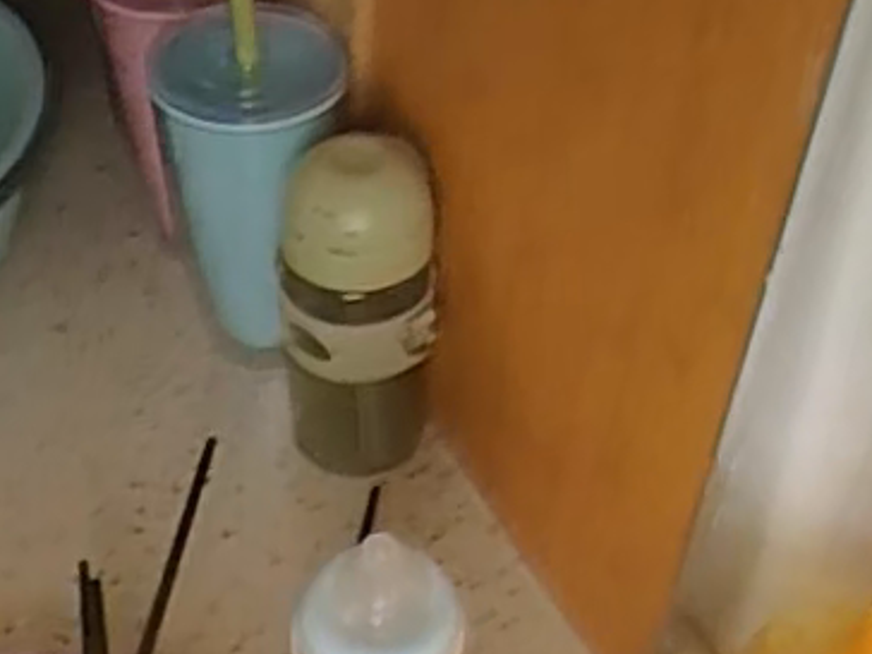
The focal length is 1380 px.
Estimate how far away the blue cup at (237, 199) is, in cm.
74.9
